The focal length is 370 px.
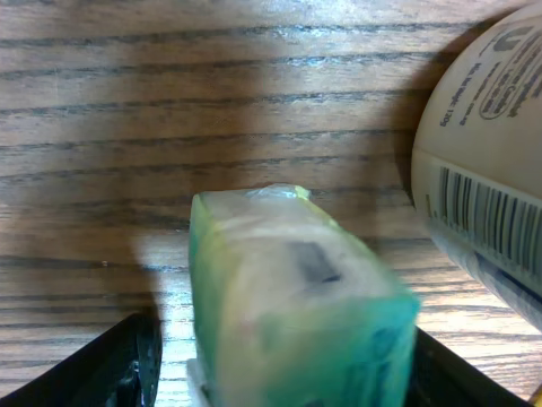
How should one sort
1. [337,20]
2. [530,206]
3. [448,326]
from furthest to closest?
[448,326], [337,20], [530,206]

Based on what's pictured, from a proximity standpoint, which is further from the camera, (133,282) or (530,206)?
(133,282)

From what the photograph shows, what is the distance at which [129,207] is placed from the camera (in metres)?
0.084

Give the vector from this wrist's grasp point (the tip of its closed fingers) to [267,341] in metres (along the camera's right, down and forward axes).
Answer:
(0.001, -0.017, -0.051)

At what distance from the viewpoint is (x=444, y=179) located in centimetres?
7.3

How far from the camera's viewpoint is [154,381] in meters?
0.099

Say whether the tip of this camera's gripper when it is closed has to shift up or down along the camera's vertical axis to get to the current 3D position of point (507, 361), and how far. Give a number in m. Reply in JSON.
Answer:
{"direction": "down", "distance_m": 0.018}

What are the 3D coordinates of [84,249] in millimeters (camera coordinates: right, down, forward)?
(-44, 11, 86)

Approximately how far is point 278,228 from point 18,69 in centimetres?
6.0

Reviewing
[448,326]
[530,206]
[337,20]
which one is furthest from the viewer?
[448,326]

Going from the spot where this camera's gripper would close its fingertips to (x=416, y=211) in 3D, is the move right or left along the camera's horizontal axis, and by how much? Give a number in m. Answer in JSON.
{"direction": "right", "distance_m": 0.039}

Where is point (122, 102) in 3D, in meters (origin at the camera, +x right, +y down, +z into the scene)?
(-0.031, -0.021, 0.076)

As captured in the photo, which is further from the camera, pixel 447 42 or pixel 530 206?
pixel 447 42

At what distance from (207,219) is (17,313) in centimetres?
5.6

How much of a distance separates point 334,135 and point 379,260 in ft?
0.121

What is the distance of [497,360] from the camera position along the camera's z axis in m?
0.120

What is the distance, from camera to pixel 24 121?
74mm

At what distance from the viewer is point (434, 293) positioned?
0.106m

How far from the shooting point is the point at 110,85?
75 mm

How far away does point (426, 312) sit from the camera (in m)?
0.108

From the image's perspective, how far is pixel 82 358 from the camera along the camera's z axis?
0.068 metres

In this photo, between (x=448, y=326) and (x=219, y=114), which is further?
(x=448, y=326)

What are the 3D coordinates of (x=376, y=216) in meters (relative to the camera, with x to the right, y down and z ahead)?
(0.027, 0.003, 0.095)

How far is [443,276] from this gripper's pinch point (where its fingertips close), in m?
0.053

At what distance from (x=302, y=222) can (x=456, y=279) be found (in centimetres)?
6.2

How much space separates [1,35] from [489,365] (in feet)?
0.520
